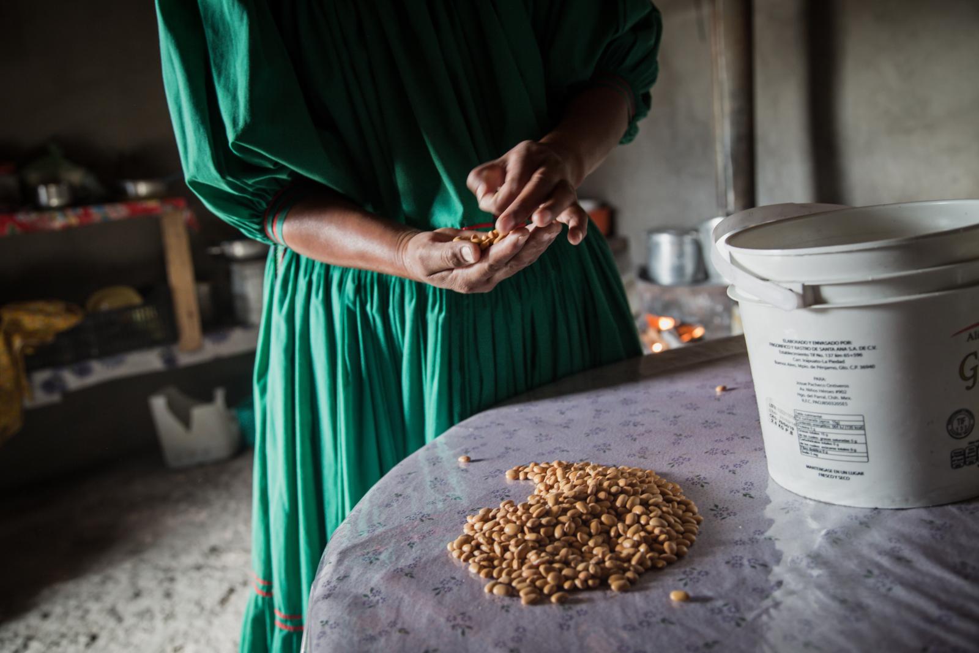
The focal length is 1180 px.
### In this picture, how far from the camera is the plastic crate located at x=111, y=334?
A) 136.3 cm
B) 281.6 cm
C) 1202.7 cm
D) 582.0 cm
B

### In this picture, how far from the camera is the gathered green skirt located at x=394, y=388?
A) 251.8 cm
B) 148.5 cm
B

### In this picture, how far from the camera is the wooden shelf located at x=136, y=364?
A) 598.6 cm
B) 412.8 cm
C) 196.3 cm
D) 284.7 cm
D

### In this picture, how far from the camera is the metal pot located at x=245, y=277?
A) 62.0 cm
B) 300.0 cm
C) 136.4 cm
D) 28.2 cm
B

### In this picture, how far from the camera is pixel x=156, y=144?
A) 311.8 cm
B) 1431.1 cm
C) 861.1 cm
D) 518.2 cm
A

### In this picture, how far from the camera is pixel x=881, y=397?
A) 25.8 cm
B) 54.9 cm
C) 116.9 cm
C

